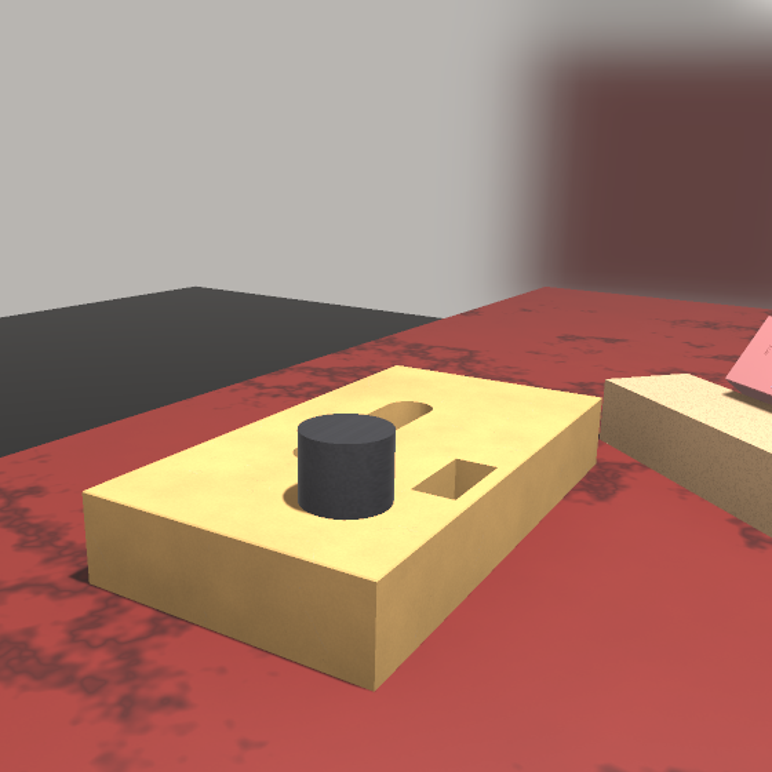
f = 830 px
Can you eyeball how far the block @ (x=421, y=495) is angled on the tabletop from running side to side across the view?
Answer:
about 60 deg
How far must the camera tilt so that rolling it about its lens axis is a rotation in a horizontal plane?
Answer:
about 75 deg
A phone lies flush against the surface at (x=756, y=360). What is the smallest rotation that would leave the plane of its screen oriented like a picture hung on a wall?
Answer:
about 35 deg
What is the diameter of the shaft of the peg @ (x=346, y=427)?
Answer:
about 3 centimetres
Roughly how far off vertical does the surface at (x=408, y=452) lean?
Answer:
about 90 deg
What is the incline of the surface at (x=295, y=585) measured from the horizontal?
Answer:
about 90 deg
